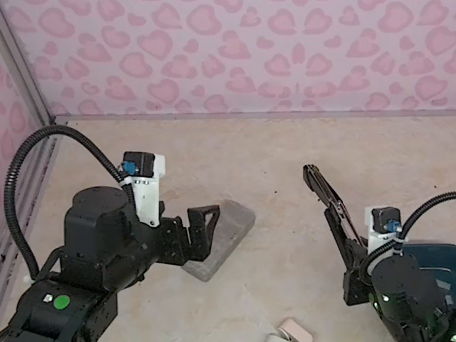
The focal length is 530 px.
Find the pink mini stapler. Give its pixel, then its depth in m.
(294, 331), 0.877 m
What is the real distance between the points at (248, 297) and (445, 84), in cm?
66.4
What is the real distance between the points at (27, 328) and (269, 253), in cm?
55.5
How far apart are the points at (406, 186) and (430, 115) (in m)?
0.242
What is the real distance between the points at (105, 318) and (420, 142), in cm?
84.9
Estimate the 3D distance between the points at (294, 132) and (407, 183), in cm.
27.6
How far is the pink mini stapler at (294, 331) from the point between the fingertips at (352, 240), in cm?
18.9
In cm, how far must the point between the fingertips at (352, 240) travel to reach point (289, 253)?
20.9
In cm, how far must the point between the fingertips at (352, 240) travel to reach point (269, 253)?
23.4
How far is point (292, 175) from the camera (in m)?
1.130
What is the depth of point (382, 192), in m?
1.093
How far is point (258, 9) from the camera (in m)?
1.068
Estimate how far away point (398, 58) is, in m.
1.159
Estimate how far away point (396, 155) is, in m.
1.167
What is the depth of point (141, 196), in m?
0.658
